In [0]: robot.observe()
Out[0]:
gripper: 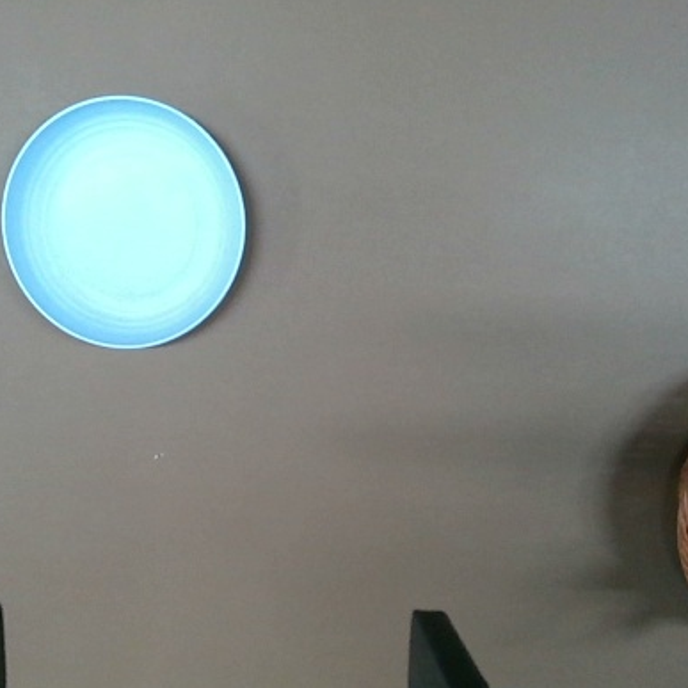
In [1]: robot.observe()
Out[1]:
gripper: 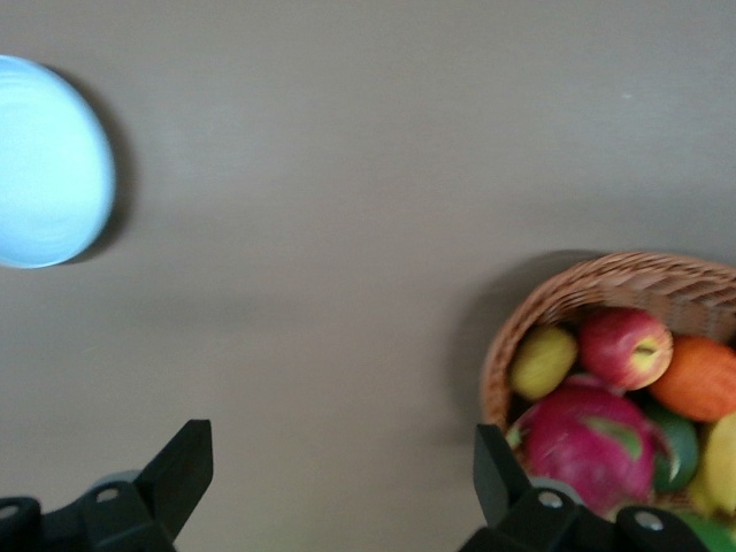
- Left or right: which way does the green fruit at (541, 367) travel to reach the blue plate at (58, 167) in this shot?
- left
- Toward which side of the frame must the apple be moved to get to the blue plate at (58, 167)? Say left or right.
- left
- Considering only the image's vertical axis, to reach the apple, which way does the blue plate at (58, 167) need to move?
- down
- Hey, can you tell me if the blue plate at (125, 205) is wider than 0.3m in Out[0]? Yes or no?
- no
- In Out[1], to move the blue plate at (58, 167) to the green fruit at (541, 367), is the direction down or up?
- down
